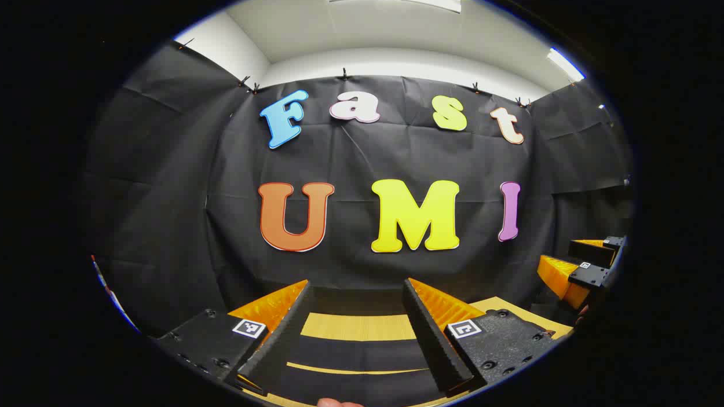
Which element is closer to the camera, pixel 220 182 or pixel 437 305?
pixel 437 305

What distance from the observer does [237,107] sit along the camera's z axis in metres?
0.736

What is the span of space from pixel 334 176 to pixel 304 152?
0.568 feet

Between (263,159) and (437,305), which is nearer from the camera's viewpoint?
(437,305)

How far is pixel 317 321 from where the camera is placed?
571mm

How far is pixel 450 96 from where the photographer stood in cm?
72.9

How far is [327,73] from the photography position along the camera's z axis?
2.806ft

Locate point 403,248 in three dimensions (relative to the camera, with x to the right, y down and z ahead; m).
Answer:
(0.143, 0.175, 0.613)

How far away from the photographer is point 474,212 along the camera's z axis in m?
0.627

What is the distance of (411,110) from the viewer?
724 millimetres

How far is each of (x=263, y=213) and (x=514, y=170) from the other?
1.111 meters

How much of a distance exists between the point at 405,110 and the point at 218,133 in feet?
2.993

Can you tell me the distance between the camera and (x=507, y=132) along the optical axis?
692 mm

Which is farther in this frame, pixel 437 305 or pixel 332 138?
pixel 332 138

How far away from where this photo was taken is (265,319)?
74mm

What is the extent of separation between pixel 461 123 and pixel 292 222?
2.865ft

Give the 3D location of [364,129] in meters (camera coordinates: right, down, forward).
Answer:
(0.008, -0.338, 0.690)
